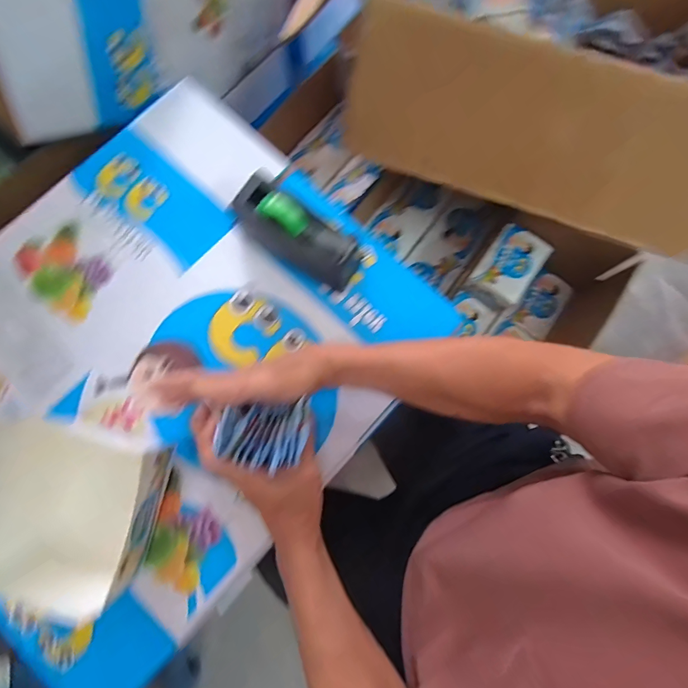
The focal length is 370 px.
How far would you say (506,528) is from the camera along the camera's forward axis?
0.302 metres

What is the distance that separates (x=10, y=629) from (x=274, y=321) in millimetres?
413

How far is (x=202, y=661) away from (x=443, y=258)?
1.122m

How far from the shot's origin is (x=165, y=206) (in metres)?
0.483

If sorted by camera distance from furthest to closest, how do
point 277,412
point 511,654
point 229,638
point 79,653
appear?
point 229,638 → point 79,653 → point 277,412 → point 511,654

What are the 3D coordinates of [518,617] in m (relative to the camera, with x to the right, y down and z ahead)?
(0.113, 0.177, 0.240)

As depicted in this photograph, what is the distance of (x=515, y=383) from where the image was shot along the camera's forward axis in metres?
0.323

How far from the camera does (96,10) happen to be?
0.473m

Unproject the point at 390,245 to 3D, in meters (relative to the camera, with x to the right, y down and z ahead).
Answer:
(0.093, -0.196, 0.740)

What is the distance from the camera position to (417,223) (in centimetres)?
73.8

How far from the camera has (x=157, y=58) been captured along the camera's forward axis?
559 millimetres

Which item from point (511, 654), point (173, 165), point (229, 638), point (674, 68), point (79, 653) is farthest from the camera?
point (229, 638)

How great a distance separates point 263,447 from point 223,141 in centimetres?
41.6

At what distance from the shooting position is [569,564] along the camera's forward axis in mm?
228

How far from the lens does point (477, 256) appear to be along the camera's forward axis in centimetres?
72.8

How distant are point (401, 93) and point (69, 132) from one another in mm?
463

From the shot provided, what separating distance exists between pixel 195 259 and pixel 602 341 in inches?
47.10

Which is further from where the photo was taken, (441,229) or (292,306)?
(441,229)

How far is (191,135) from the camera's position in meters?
0.507

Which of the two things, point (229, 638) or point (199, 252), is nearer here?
point (199, 252)

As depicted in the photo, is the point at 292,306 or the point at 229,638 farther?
the point at 229,638

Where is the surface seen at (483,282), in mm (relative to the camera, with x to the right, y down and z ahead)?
(273, -120, 729)

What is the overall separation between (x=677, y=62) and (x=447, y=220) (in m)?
0.435
